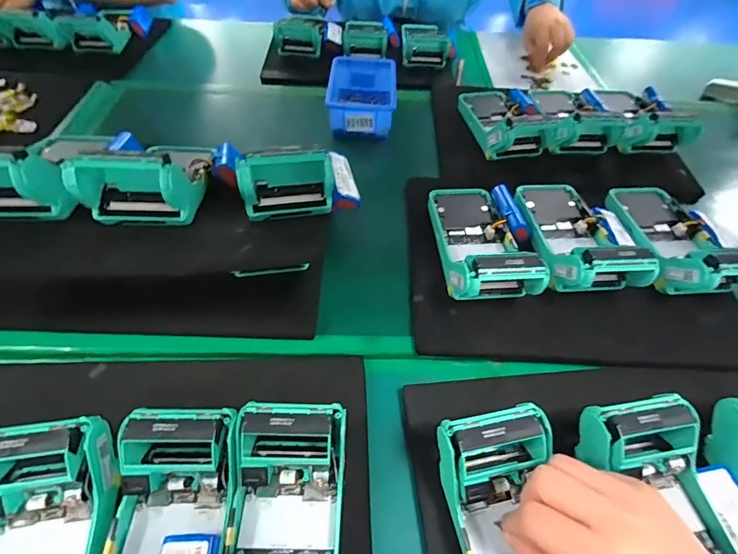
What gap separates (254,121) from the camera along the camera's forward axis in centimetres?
61.1

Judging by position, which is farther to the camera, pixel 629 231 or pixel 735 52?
pixel 735 52

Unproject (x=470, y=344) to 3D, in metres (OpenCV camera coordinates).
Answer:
(0.099, 0.066, 0.383)

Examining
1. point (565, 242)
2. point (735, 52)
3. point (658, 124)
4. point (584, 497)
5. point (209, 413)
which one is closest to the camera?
point (584, 497)

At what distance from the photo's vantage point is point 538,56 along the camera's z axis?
733mm

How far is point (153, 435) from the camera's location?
0.262m

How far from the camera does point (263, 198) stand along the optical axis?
344 millimetres

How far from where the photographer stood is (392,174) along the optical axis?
0.536 m

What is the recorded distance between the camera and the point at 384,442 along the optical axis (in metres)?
0.340

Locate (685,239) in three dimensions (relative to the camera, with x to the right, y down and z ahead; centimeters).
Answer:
(36.3, -4.3, 45.1)

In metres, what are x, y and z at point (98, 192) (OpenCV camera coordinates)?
(-0.221, -0.069, 0.320)

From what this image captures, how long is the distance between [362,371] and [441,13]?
84.6 centimetres

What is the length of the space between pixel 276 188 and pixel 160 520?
27.0cm

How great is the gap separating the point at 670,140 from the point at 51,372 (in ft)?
2.613

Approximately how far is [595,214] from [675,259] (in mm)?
94

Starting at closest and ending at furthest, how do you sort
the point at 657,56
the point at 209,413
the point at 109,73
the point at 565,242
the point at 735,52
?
the point at 209,413
the point at 565,242
the point at 109,73
the point at 735,52
the point at 657,56

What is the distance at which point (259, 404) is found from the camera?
280 mm

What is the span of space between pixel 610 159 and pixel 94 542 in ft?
2.210

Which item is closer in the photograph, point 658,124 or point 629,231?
point 629,231

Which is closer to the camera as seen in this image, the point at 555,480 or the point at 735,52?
the point at 555,480

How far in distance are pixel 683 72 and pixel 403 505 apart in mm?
1488

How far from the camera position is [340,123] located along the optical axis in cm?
56.5

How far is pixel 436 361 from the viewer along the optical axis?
38.2 centimetres
